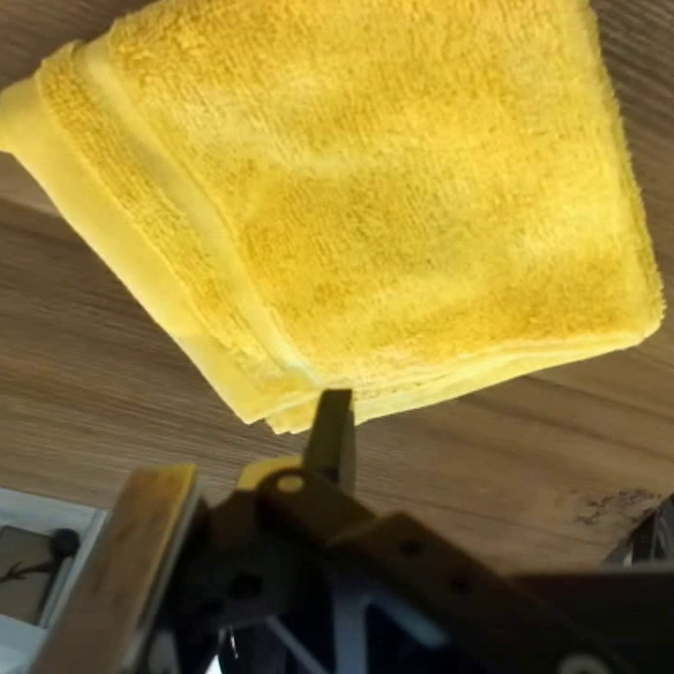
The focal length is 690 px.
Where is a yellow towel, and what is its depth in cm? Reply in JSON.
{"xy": [390, 178], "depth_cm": 20.8}
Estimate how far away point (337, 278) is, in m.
0.229
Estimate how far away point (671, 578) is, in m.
0.090
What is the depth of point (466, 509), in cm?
33.5
